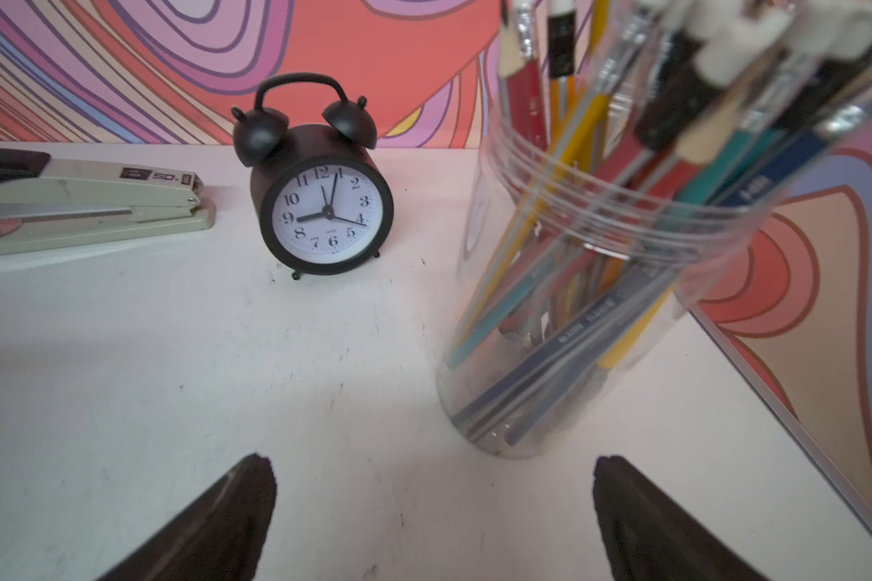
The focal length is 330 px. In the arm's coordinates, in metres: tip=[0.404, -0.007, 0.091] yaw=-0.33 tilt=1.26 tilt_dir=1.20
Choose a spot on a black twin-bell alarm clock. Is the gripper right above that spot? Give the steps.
Black twin-bell alarm clock: pixel (326, 194)
Going straight down, the gripper lands at: (419, 540)
Offset right in the image ≈ -0.071 m
Offset up in the image ≈ 0.155 m
Image right, in the arm's axes = (cos(yaw), sin(yaw)) = (cos(-0.33), sin(-0.33)) = (0.946, -0.324)
Image up, in the arm's axes = (-sin(yaw), cos(yaw)) = (0.324, 0.946)
Move = offset right * image right + offset up * image up = -0.071 * (0.946, -0.324) + 0.155 * (0.324, 0.946) = (-0.017, 0.170) m
New position = tip + move = (0.404, -0.007) + (-0.017, 0.170) = (0.387, 0.163) m
Distance to move = sqrt((-0.017)^2 + 0.170^2) = 0.171 m
Lined up (within 0.02 m)? 0.171 >= 0.02, so no
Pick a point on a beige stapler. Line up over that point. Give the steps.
Beige stapler: pixel (93, 199)
Going straight down, the gripper lands at: (419, 540)
Offset right in the image ≈ -0.237 m
Offset up in the image ≈ 0.170 m
Image right, in the arm's axes = (cos(yaw), sin(yaw)) = (cos(-0.33), sin(-0.33)) = (0.946, -0.324)
Image up, in the arm's axes = (-sin(yaw), cos(yaw)) = (0.324, 0.946)
Move = offset right * image right + offset up * image up = -0.237 * (0.946, -0.324) + 0.170 * (0.324, 0.946) = (-0.169, 0.238) m
New position = tip + move = (0.404, -0.007) + (-0.169, 0.238) = (0.235, 0.231) m
Distance to move = sqrt((-0.169)^2 + 0.238^2) = 0.292 m
Lined up before moving (within 0.02 m)? 0.292 >= 0.02, so no
